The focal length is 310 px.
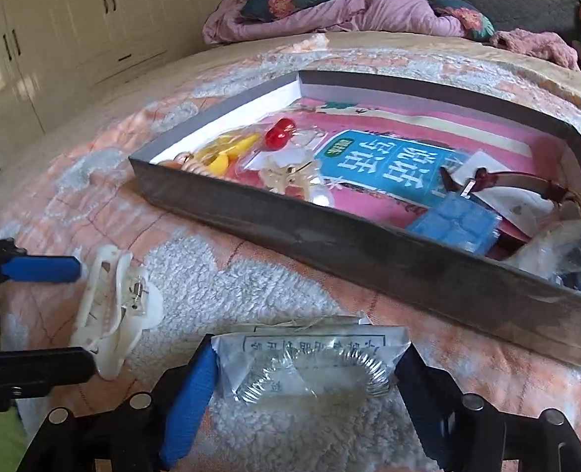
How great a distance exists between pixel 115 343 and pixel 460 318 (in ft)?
0.49

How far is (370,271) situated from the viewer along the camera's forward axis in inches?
4.87

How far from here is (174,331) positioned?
5.31 inches

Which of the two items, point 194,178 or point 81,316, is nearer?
point 81,316

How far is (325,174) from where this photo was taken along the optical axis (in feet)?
0.65

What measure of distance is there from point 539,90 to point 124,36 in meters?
2.45

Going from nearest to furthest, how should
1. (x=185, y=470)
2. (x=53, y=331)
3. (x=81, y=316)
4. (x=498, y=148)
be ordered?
(x=185, y=470)
(x=81, y=316)
(x=53, y=331)
(x=498, y=148)

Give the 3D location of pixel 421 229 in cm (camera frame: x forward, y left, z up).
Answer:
(11.7, -5.3, 0.3)

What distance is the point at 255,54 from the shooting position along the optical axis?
0.85 metres

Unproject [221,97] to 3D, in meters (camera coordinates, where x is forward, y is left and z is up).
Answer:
(0.390, 0.097, 0.195)

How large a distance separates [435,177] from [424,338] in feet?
0.37

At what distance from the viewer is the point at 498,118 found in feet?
0.73

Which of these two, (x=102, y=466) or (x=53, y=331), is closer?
(x=102, y=466)

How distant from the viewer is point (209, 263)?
16.0 cm

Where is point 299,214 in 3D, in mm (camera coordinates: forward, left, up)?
(125, -4, 9)

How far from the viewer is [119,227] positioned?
0.665ft

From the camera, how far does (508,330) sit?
95 millimetres

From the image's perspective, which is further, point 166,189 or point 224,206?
point 166,189

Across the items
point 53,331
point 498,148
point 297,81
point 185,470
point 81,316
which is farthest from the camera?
point 297,81

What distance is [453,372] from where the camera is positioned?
9.9 cm

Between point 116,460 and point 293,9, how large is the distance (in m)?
1.63

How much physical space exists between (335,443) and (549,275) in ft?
0.35

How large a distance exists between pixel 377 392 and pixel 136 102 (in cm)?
74.6
